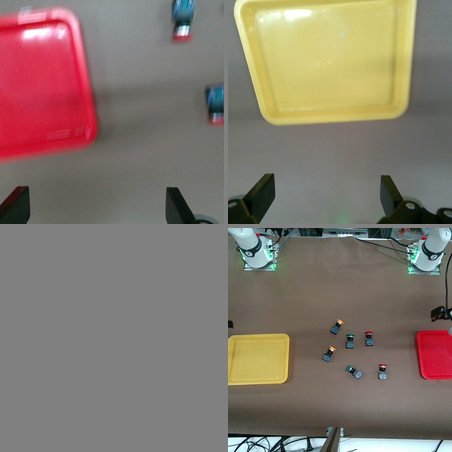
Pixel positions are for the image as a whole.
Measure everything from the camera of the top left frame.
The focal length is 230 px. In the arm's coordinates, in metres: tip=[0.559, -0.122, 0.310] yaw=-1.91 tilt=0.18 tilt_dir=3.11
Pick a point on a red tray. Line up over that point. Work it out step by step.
Red tray: at (3, 84)
Where the gripper would land: (99, 95)
Gap right in the image ≈ -0.186 m
Gap up in the image ≈ 0.030 m
Image right, in the arm's axes = (cos(yaw), sin(yaw)) = (cos(-1.91), sin(-1.91)) = (-0.333, -0.943)
Image up, in the arm's axes = (-sin(yaw), cos(yaw)) = (0.943, -0.333)
Move = gap right × image right + gap up × image up = -0.186 × (-0.333, -0.943) + 0.030 × (0.943, -0.333) = (0.090, 0.165) m
Target = tip + move = (0.559, -0.122) + (0.090, 0.165) = (0.649, 0.043) m
Length of the move = √(0.090² + 0.165²) = 0.188 m
Lined up before moving (within 0.02 m)? 0.188 ≥ 0.02, so no
